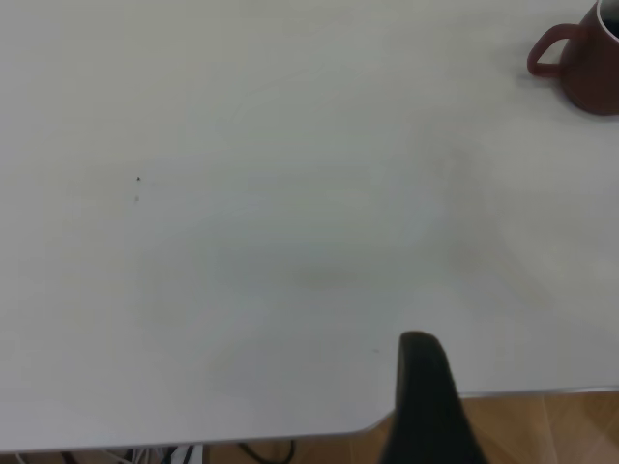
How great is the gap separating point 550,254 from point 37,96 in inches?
19.71

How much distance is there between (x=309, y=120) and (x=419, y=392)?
0.49m

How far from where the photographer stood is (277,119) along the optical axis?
56.7cm

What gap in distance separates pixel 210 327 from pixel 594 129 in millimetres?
393

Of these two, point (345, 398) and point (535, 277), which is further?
point (535, 277)

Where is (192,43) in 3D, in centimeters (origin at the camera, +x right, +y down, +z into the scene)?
(-12.6, -20.1, 61.1)

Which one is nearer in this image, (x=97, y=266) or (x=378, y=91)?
(x=97, y=266)

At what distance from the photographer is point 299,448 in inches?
54.66

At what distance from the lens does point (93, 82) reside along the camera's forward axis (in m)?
0.59

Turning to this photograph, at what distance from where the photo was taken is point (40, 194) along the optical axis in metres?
0.54

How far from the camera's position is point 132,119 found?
0.57m

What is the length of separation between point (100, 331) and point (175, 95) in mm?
241

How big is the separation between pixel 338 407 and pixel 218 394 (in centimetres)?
9.3

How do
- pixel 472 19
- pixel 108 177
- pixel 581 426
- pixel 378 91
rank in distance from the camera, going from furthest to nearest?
pixel 581 426 > pixel 472 19 > pixel 378 91 > pixel 108 177

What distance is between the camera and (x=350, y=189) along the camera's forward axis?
533 mm

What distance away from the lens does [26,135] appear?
564 millimetres

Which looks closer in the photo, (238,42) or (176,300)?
(176,300)

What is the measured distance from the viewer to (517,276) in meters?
0.49

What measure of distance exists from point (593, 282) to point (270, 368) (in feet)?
0.89

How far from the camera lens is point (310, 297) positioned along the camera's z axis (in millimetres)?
489

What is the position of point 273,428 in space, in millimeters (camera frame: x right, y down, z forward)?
(-32, 143, 446)

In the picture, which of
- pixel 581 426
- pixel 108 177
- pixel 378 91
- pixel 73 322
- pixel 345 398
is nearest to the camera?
pixel 345 398

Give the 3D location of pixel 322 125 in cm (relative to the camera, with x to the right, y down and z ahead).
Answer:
(0.6, -10.9, 56.4)
